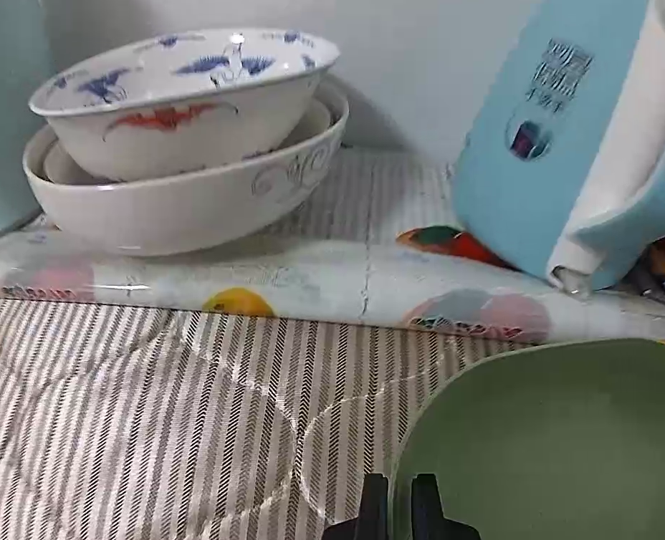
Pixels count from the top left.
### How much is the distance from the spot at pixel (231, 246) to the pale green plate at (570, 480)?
The distance of the spot at pixel (231, 246) from the pale green plate at (570, 480) is about 20.5 centimeters.

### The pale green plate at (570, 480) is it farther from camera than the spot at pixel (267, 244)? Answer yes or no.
no

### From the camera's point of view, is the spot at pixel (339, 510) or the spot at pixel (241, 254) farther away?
As for the spot at pixel (241, 254) and the spot at pixel (339, 510), the farther away is the spot at pixel (241, 254).

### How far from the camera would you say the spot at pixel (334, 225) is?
Along the camera's viewing axis, the spot at pixel (334, 225) is 28.5 centimeters out.

